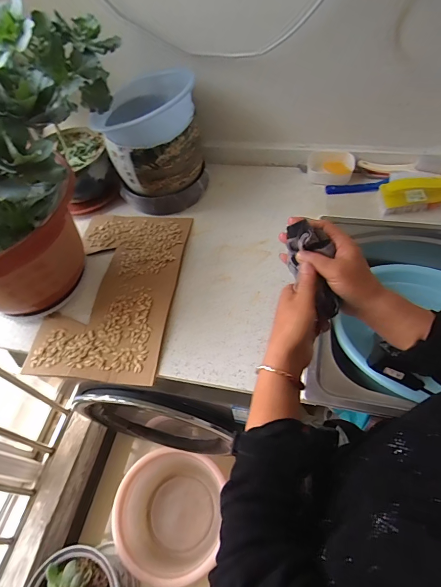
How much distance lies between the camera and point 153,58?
74.1 cm

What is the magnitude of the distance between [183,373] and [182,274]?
214mm

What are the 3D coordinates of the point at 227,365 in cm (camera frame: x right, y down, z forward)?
(1.2, 12.6, 59.6)

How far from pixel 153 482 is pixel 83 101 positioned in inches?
47.81

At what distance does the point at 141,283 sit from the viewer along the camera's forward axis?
2.307 ft

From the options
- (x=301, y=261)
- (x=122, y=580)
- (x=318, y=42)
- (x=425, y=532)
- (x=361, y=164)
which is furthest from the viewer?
(x=122, y=580)

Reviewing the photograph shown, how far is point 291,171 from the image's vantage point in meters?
0.866

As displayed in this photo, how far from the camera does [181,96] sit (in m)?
0.669

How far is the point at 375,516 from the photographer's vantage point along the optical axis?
0.235 meters

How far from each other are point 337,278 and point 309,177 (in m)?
0.497

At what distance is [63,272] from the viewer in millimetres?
640

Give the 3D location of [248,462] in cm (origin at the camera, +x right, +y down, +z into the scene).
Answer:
(2.7, 16.4, 33.2)

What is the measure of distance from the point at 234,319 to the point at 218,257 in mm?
159

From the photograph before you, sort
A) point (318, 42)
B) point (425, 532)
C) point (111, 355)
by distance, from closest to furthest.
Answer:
point (425, 532) → point (111, 355) → point (318, 42)

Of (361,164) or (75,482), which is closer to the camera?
(361,164)

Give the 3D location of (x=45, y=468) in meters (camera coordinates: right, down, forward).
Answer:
(-0.553, 0.555, 1.088)

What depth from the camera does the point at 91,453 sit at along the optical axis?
1.265 metres

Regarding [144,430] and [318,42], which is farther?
[144,430]

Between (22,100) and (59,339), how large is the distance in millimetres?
396

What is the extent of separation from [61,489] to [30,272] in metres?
0.905

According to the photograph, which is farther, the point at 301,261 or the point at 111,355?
the point at 111,355

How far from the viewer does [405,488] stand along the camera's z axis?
0.253 metres

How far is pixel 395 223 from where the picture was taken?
73.7cm
